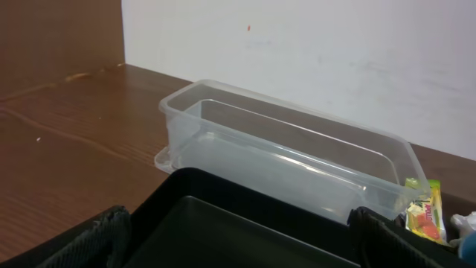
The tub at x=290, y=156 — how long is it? 28.8 centimetres
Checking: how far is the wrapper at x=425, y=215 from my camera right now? 33.3 centimetres
